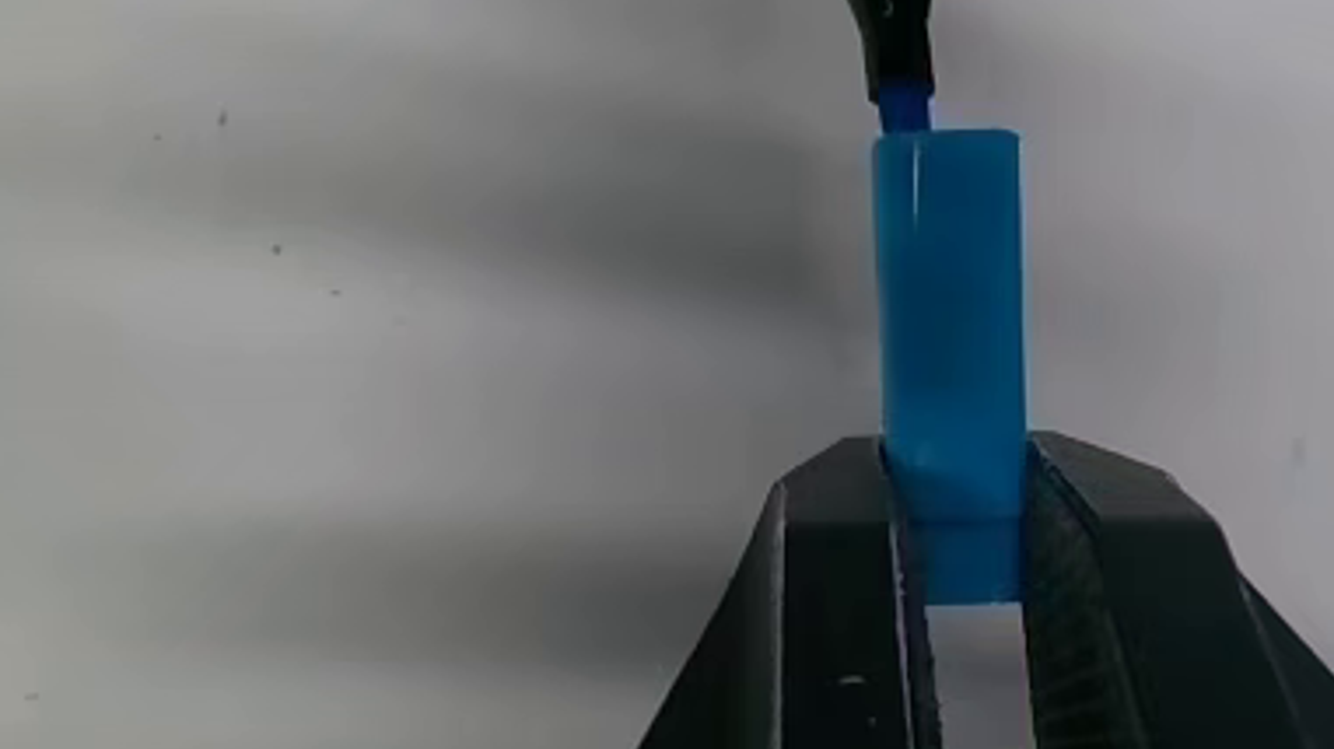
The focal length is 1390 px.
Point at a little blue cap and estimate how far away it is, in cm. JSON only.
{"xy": [943, 330], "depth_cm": 9.7}
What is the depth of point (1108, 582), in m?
0.073
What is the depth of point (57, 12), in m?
0.142
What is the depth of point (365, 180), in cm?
15.3
